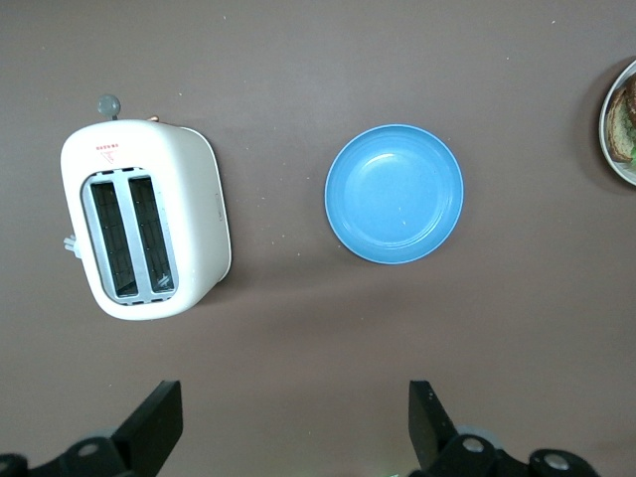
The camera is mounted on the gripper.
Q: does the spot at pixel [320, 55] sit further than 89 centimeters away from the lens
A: No
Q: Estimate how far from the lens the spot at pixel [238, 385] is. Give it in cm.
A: 63.1 centimeters
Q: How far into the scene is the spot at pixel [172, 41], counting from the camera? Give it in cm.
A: 53.0 centimeters
